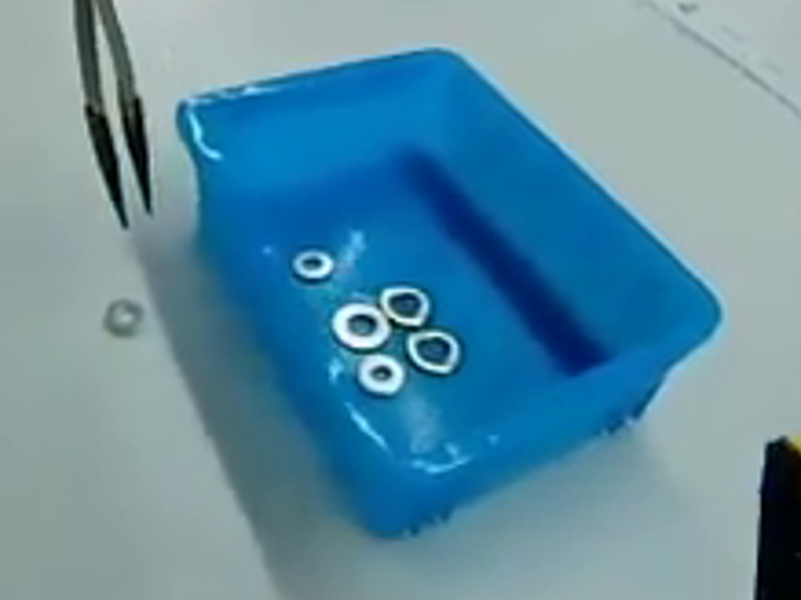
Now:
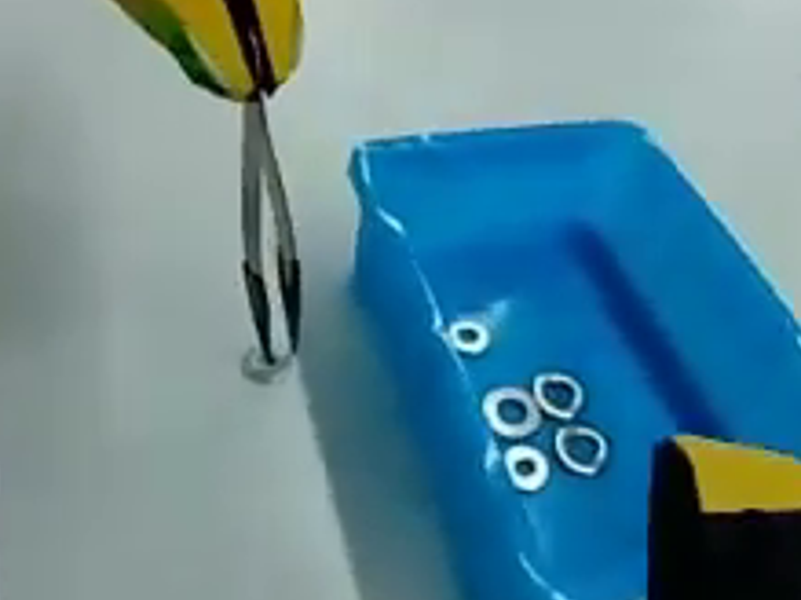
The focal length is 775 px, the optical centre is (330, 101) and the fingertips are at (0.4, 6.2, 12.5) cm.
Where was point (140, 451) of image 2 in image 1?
[20, 418]
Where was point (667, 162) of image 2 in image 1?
[482, 82]
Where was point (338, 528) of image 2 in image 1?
[212, 456]
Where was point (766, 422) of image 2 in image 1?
[607, 304]
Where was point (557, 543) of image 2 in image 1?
[421, 438]
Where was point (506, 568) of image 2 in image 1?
[376, 468]
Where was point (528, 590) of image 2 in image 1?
[399, 484]
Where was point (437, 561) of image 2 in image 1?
[309, 471]
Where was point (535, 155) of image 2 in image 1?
[357, 91]
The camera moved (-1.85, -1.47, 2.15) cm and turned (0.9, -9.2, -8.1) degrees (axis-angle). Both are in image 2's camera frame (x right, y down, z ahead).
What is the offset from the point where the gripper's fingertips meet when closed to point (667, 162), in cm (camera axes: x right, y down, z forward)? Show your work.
In image 1: (482, 82)
Lens distortion: too large to triangulate
Depth ~ 27.0 cm
Right of the camera ~ 12.6 cm
Down from the camera ~ 2.3 cm
Offset = (right, down, depth) - fingertips = (12.6, 2.3, 27.0) - (0.4, 6.2, 12.5) = (12.2, -3.9, 14.5) cm
Would closing now pinch that exact spot? no
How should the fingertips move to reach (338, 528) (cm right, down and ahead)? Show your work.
In image 1: (212, 456)
Lens distortion: too large to triangulate
Depth ~ 19.8 cm
Right of the camera ~ 0.2 cm
Down from the camera ~ 12.2 cm
Offset = (right, down, depth) - fingertips = (0.2, 12.2, 19.8) - (0.4, 6.2, 12.5) = (-0.2, 6.0, 7.3) cm
Would closing now pinch that exact spot? no
